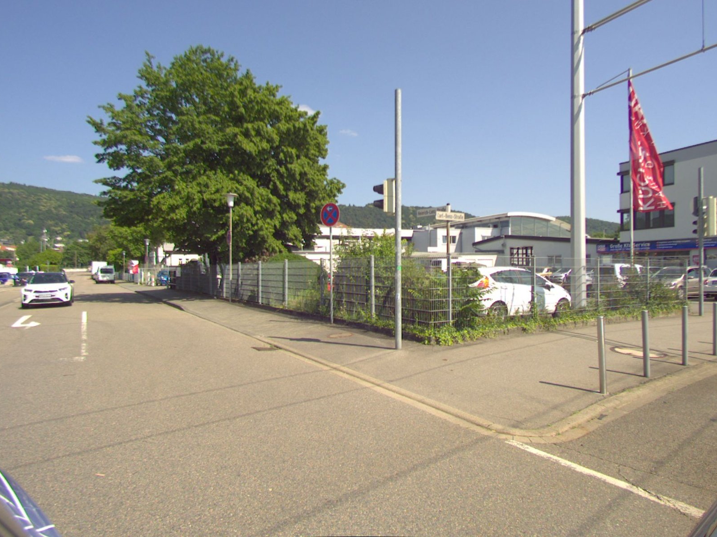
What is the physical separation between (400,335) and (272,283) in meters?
8.17

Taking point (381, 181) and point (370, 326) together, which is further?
point (370, 326)

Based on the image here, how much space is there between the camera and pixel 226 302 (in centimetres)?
1953

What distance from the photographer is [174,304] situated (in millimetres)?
21005

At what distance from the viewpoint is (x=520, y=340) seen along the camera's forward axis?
8.48 m

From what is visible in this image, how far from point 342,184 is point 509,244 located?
37.5m

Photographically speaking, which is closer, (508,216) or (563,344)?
(563,344)

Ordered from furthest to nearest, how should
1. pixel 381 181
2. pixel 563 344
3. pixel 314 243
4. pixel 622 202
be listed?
pixel 622 202, pixel 314 243, pixel 563 344, pixel 381 181

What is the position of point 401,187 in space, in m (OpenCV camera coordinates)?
(0.73, -1.34, 7.64)

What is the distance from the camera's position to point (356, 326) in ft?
33.5

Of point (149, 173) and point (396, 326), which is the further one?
point (149, 173)

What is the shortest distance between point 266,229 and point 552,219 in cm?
6899

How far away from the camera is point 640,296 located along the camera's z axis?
12.5m

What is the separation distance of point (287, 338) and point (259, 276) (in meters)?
6.72

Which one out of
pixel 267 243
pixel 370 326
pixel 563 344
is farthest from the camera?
pixel 267 243

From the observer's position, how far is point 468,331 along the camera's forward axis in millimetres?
8439

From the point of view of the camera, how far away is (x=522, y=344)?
8190 mm

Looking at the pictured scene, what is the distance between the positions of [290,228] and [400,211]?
51.5ft

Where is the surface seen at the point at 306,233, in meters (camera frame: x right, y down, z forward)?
(-3.03, -1.98, 26.10)

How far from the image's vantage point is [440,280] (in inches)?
376

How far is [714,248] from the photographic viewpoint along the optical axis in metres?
34.3

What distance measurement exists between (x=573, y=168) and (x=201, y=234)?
16095mm

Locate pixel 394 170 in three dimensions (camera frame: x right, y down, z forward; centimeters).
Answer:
(62, -161, 757)
